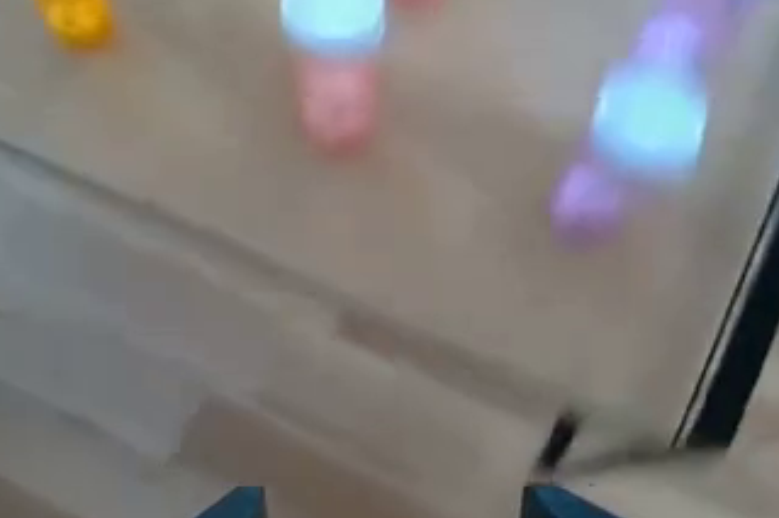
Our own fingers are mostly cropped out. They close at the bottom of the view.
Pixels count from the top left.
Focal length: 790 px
> Current distance from fingertips to the orange bottle near <81, 15>?
I estimate 0.221 m.
